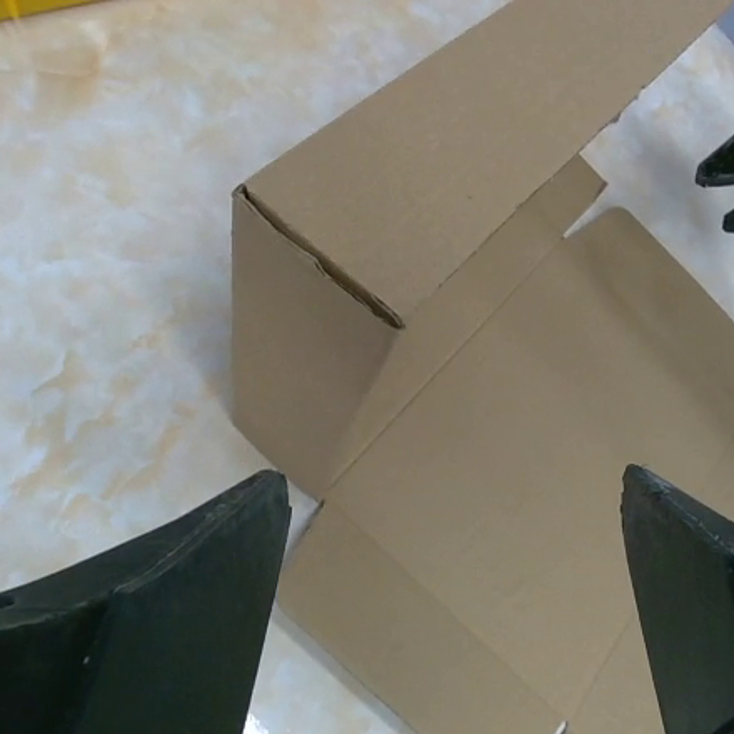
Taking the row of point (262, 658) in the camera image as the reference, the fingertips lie above it.
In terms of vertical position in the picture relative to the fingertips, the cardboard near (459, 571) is further down.
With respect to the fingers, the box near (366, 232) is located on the left.
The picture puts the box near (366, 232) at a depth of 0.181m.
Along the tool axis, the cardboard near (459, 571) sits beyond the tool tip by 0.077m.
